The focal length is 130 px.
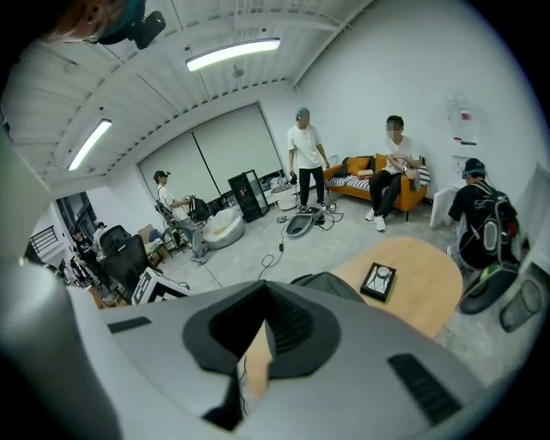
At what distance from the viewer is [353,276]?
18.75 inches

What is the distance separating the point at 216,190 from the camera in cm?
278.9

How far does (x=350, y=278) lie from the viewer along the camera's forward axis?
0.474 m

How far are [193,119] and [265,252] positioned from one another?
2.903 metres

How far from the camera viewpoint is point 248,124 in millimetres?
2421

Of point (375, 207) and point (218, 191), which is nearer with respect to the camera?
point (375, 207)

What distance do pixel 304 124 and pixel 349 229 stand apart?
1.446 meters

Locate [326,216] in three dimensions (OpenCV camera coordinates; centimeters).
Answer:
(77.3, -4.2, 174.5)

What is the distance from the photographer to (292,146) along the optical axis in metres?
1.657

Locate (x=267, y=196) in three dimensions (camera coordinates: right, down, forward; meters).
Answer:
(-0.075, -0.511, 2.775)

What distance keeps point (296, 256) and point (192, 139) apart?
9.939 feet

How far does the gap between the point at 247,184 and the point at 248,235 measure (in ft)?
3.238

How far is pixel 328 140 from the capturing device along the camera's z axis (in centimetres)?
228.4

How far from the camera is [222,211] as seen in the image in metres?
2.454

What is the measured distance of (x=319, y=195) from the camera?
1.944 meters

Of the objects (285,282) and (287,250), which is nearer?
(285,282)

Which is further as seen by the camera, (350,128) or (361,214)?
(350,128)

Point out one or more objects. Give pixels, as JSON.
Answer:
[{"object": "backpack", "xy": [331, 285]}]
